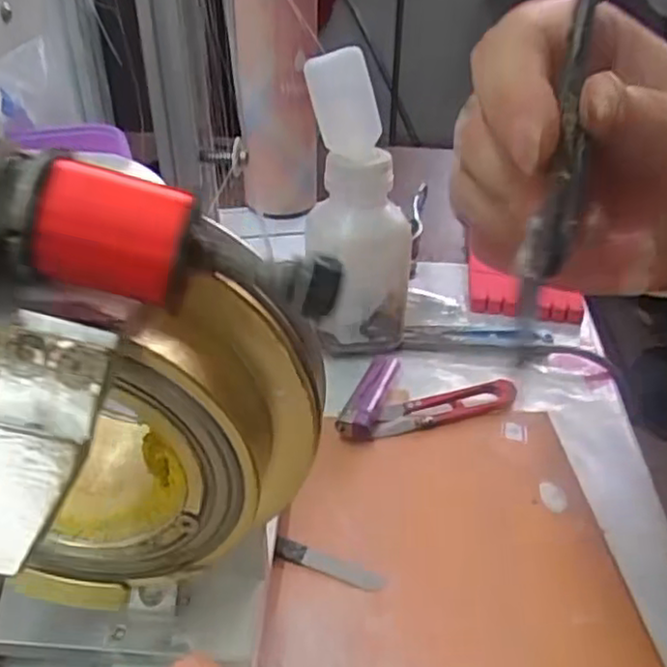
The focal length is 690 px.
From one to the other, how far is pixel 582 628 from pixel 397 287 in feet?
0.702

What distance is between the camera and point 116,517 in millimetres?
190

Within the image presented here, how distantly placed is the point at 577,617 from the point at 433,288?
27.3 cm

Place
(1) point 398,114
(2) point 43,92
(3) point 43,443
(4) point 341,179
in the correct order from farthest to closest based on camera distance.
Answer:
(1) point 398,114 → (2) point 43,92 → (4) point 341,179 → (3) point 43,443

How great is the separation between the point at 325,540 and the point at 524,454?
0.125 meters

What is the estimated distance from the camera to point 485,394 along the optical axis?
1.364 feet

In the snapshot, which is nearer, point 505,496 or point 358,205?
point 505,496

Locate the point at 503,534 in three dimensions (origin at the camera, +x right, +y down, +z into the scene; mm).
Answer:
(84, 99, 339)

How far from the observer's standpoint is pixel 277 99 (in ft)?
1.741

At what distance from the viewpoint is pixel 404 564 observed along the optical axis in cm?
32.2

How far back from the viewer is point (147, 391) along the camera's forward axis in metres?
0.158

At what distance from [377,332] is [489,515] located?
0.141 m

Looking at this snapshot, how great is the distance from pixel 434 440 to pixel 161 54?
24.4cm

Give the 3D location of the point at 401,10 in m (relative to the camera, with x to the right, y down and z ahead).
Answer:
(0.181, -0.859, 1.822)

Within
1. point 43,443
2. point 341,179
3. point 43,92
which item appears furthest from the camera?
point 43,92

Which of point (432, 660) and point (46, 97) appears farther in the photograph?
point (46, 97)

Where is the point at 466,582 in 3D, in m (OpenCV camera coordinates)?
(0.061, 0.115, 0.317)

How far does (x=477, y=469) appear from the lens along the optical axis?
1.221 ft

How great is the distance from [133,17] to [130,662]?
26.5cm

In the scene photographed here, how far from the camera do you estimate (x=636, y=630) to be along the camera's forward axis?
29.9 centimetres

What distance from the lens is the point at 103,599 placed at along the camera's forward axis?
205 mm

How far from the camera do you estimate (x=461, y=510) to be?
1.147 feet

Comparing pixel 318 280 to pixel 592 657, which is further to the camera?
pixel 592 657
